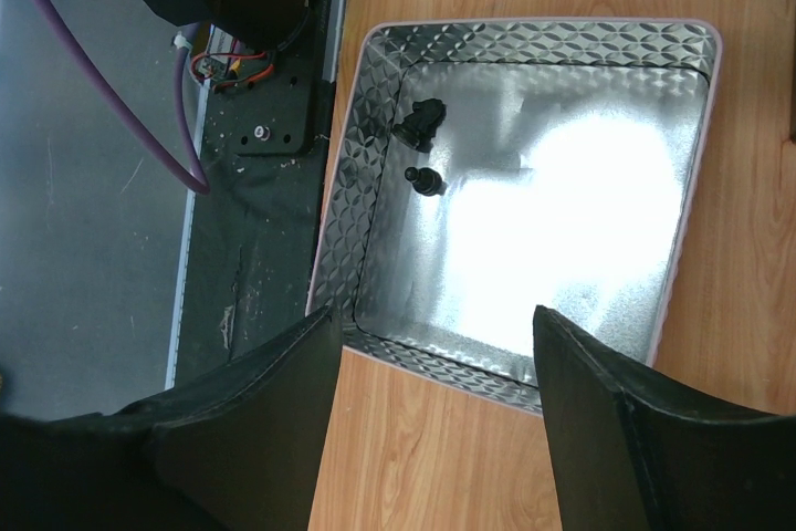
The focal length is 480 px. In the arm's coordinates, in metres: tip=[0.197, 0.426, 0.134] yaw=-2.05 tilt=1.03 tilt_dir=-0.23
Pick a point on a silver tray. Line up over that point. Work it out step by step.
Silver tray: pixel (576, 94)
Spot straight below the gripper: (511, 316)
Offset right in the picture ~ 0.040 m
Offset up in the picture ~ 0.116 m
Picture right, in the arm's axes = (cos(yaw), sin(yaw)) = (cos(-2.05), sin(-2.05)) = (-0.461, -0.887)
Picture up, in the arm's axes = (-sin(yaw), cos(yaw)) = (0.887, -0.461)
Move = offset right * picture right + offset up * picture up = 0.040 * (-0.461, -0.887) + 0.116 * (0.887, -0.461) = (0.084, -0.089) m
Target = tip + move = (0.197, 0.426) + (0.084, -0.089) = (0.281, 0.337) m
Distance to move = sqrt(0.084**2 + (-0.089)**2) = 0.122 m
Lined up to begin with (within 0.02 m)? 0.122 >= 0.02, so no
